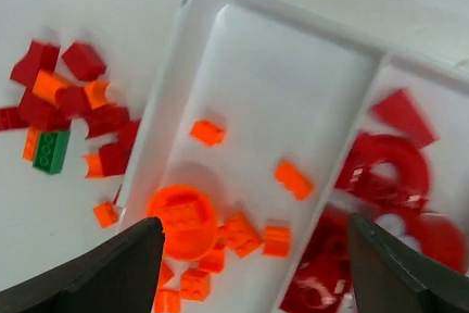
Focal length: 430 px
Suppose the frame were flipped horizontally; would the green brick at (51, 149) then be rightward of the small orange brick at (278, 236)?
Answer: yes
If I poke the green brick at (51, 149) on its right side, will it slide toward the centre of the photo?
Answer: no
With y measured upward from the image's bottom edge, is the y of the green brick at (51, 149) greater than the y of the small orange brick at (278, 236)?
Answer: yes
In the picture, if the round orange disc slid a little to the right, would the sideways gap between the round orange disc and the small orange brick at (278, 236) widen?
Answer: no
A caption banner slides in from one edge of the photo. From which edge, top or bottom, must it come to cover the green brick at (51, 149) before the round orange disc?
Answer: top
